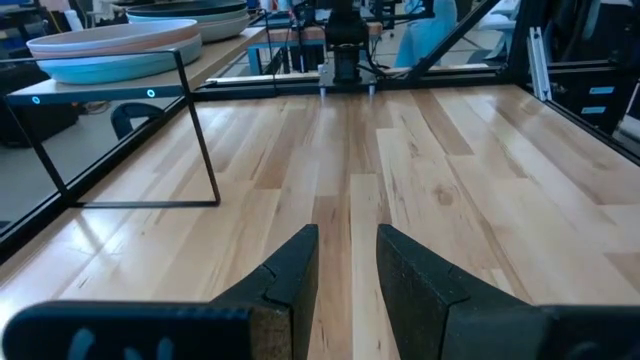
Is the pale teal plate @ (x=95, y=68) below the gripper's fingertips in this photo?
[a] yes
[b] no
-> b
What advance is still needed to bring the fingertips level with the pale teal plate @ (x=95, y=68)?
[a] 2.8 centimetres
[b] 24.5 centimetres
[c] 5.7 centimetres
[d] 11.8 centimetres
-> b
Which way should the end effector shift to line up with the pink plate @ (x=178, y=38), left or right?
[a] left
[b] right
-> a
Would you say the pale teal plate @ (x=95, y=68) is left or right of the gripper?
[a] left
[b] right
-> a
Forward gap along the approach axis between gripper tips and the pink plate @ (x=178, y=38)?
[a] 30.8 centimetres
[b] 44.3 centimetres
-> a
